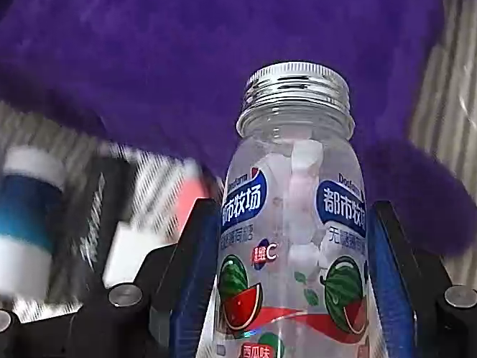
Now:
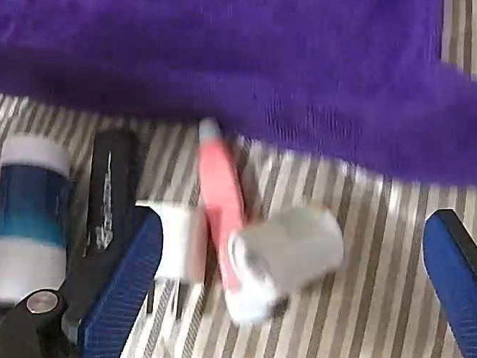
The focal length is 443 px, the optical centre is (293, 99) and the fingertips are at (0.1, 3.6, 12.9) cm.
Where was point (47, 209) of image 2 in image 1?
[41, 218]
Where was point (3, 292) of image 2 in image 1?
out of view
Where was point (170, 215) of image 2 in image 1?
[149, 241]
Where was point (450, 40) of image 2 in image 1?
[423, 112]
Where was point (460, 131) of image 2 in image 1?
[416, 197]
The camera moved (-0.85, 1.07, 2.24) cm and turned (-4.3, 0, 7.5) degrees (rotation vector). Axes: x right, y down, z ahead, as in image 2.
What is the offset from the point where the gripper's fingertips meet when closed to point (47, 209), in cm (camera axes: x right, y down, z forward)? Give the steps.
Same point in image 1: (41, 218)
Lens distortion: too large to triangulate
Estimated depth: about 16.2 cm
Right of the camera: about -10.4 cm
Down from the camera: about 4.6 cm
From the fingertips = (right, down, depth) - fingertips = (-10.4, 4.6, 16.2) - (0.1, 3.6, 12.9) = (-10.5, 1.0, 3.3) cm
Between the fingers? no
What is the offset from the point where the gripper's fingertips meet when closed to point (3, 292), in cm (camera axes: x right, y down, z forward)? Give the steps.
Same point in image 1: out of view, so can't triangulate
Estimated depth: about 13.6 cm
Right of the camera: about -11.5 cm
Down from the camera: about 7.6 cm
From the fingertips = (right, down, depth) - fingertips = (-11.5, 7.6, 13.6) - (0.1, 3.6, 12.9) = (-11.6, 4.0, 0.7) cm
Between the fingers? no
